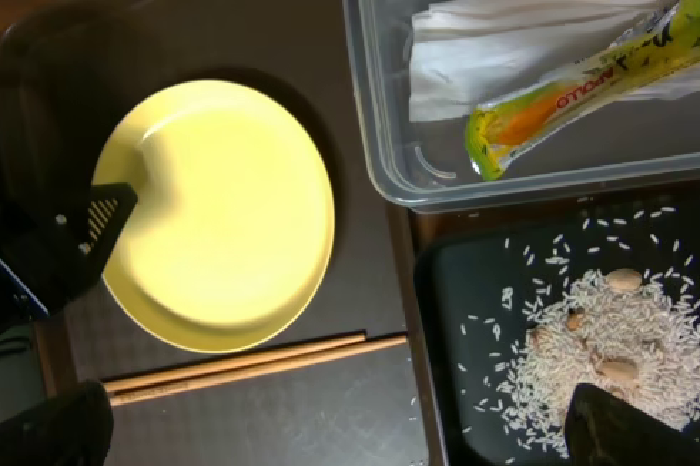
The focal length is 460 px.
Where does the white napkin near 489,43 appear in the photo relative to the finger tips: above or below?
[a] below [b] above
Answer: [b]
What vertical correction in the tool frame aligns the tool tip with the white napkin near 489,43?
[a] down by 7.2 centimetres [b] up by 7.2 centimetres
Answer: [b]
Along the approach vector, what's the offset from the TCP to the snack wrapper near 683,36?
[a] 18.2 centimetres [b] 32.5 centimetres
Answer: [a]
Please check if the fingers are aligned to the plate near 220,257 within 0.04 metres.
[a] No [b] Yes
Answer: [a]
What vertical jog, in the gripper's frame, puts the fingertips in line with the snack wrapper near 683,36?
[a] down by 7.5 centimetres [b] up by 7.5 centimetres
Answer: [b]
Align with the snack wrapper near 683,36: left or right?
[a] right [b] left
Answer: [a]
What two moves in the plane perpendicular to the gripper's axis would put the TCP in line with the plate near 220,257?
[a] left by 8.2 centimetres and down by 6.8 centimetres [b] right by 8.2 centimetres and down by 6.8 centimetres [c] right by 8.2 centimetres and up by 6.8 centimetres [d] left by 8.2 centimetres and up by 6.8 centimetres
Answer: [a]
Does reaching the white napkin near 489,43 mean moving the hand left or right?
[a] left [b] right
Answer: [b]
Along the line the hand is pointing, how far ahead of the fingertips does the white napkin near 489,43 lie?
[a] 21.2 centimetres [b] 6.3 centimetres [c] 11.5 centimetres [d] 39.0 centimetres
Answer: [a]
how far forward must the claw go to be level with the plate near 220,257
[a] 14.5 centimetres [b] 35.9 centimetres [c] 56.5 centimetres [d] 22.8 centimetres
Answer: [d]
